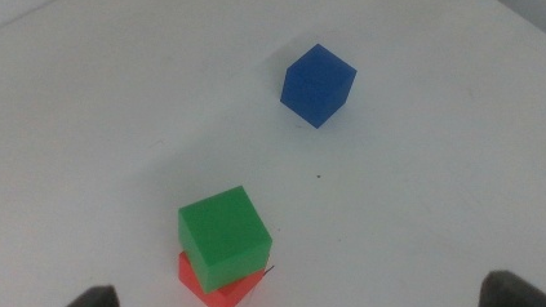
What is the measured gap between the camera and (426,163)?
0.60m

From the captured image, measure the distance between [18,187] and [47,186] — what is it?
0.96 inches

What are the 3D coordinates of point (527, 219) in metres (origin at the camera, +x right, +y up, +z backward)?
(0.250, -0.065, -0.570)

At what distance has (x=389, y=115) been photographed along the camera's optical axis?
2.086 feet

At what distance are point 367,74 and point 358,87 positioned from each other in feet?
0.08

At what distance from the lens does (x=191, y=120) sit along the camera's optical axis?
608 millimetres

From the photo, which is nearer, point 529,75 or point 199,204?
point 199,204

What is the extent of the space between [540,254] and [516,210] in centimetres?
4.9

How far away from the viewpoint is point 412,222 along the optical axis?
556mm

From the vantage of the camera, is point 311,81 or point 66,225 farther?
point 311,81

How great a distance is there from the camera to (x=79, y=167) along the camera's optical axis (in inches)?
22.09

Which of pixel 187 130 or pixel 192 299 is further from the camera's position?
pixel 187 130

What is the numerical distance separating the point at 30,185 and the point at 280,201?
0.760 feet

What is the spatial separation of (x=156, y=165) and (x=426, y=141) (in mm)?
281

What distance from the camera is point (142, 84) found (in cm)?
62.9

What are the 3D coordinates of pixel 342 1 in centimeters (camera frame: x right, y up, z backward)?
(8.8, 19.1, -74.3)

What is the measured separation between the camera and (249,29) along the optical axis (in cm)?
69.7

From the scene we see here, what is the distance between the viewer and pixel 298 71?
1.921 feet

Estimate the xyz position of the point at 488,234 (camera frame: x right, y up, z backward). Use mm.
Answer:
(207, -77, -556)

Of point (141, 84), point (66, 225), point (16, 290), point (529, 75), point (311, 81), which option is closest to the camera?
point (16, 290)

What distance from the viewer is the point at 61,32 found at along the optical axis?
65.5 cm

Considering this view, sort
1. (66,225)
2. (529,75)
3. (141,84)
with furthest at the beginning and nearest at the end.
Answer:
(529,75), (141,84), (66,225)

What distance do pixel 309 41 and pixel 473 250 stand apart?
1.005 feet
